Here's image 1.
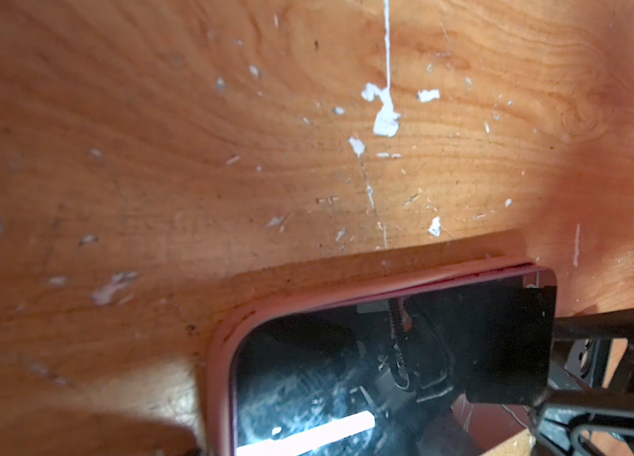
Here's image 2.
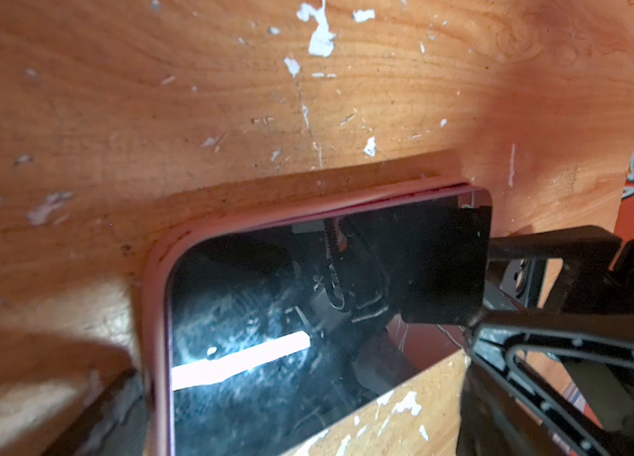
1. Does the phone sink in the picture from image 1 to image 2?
no
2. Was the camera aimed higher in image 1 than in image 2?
yes
